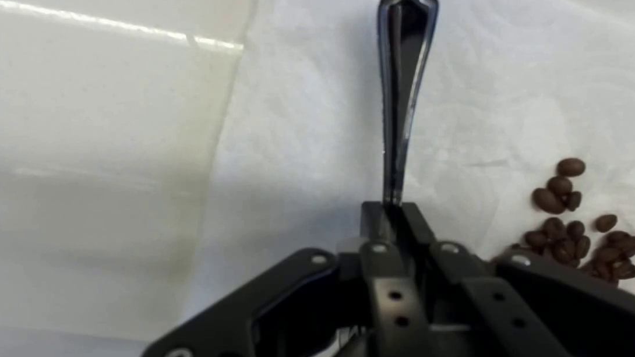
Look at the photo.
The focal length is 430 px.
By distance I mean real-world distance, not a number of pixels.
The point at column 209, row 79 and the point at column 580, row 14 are 0.141 meters apart.
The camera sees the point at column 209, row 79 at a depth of 0.165 meters.
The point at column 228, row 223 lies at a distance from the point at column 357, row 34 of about 0.096 meters.
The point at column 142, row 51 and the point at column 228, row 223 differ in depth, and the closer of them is the point at column 142, row 51.
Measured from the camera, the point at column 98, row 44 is 0.158 meters away.
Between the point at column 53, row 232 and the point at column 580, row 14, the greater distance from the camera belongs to the point at column 53, row 232.
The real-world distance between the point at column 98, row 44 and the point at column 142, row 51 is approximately 0.016 meters.
